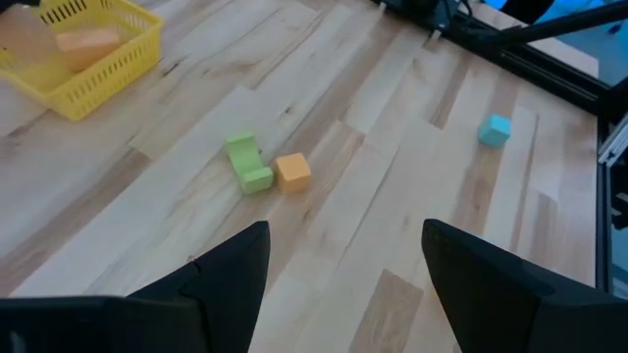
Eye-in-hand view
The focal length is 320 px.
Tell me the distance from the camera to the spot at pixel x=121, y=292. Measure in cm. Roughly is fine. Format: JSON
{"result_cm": 27}
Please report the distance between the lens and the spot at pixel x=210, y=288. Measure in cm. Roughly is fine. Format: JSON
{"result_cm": 6}
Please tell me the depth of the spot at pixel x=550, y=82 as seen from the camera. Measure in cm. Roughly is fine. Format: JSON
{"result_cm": 54}
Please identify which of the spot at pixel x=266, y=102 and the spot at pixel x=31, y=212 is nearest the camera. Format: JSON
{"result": "spot at pixel x=31, y=212"}
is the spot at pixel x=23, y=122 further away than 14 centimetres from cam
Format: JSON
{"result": true}
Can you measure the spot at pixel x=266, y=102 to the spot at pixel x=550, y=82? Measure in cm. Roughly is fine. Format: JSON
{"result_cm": 49}
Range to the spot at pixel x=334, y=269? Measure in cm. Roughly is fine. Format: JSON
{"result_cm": 32}
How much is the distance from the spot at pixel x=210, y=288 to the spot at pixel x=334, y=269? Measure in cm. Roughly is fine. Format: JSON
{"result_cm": 27}
